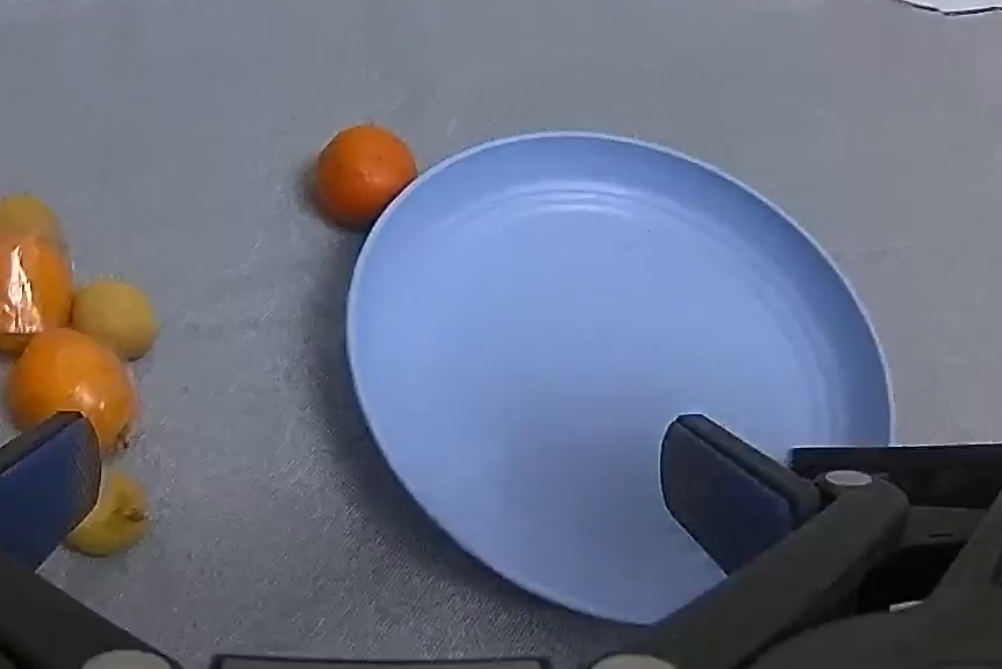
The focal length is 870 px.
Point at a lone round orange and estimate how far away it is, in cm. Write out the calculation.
Position in the image: (367, 172)
Endpoints: (320, 212), (396, 134)
Size in the image = √((396 - 320)² + (212 - 134)²) = 109 px
Physical size ≈ 4.2 cm
Depth = focal length × physical size / size in the image = 870 × 4.2 / 109 = 33.5 cm
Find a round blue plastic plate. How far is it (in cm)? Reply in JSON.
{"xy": [593, 343], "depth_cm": 31.0}
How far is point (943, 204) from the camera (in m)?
0.392
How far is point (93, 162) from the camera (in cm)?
34.7
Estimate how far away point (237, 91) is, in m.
0.387
